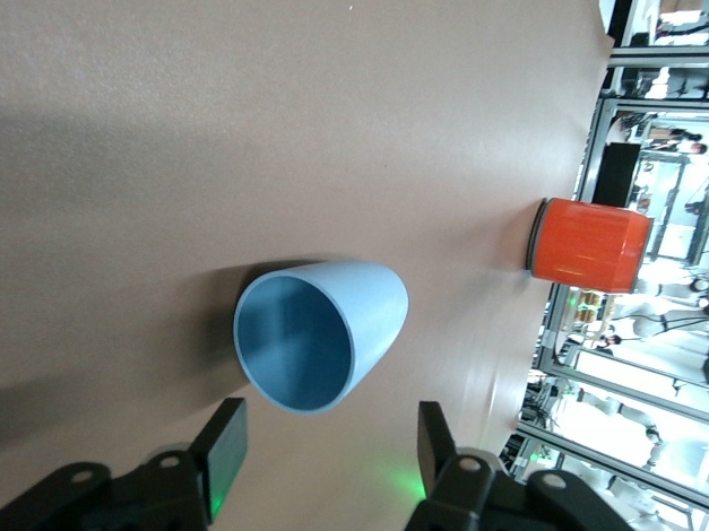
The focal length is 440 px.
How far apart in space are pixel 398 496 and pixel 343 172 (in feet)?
1.493

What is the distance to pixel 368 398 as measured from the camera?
0.419 m

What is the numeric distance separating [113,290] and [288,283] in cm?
10.5

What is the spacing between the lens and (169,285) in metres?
0.205

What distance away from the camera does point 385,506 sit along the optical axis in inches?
20.90

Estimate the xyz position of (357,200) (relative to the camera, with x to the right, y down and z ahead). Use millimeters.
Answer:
(3, -48, 326)

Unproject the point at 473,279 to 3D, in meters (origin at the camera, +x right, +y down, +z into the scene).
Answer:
(0.172, 0.021, 0.631)

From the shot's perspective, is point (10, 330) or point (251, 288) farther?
point (251, 288)

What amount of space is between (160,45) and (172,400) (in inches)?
6.43

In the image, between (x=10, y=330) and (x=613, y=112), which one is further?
(x=613, y=112)

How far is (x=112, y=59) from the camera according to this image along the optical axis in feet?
0.535

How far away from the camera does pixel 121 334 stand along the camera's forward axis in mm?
190

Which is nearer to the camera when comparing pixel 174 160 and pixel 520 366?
pixel 174 160

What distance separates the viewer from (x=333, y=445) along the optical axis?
1.242 ft

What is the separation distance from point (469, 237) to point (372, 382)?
25.2 cm

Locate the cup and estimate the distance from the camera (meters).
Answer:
(322, 348), 0.286 meters

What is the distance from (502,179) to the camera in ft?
2.091

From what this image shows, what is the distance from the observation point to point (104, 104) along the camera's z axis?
16.4cm
